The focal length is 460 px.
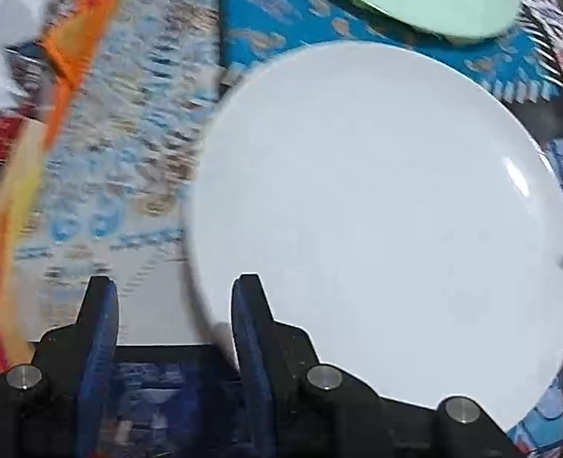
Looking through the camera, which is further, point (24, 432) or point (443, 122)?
point (443, 122)

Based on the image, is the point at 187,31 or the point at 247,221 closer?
the point at 247,221

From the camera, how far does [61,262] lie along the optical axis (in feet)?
0.66

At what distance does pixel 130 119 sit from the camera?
226 mm

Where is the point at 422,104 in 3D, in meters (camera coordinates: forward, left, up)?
(0.213, -0.071, 0.058)

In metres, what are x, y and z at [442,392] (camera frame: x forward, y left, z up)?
(0.169, -0.066, -0.065)

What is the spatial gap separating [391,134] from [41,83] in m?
0.29

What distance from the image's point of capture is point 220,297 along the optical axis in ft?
0.52

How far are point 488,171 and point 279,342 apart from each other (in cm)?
16.8

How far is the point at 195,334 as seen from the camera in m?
0.18

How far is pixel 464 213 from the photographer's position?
20.9cm

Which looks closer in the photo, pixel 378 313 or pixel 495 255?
pixel 378 313

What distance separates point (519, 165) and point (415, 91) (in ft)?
0.23

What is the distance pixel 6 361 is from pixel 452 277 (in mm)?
233

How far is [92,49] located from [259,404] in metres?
0.30

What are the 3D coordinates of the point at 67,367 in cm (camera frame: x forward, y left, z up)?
(7.9, 4.0, -2.8)

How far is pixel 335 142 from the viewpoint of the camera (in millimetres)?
198

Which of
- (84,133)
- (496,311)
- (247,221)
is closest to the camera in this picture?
(247,221)

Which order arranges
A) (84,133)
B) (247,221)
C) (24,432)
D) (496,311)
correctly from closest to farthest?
1. (24,432)
2. (247,221)
3. (496,311)
4. (84,133)

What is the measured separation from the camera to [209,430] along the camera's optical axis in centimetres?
16.8

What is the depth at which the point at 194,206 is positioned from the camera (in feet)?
0.55

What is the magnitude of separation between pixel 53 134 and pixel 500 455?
0.29m

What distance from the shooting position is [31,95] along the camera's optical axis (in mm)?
299
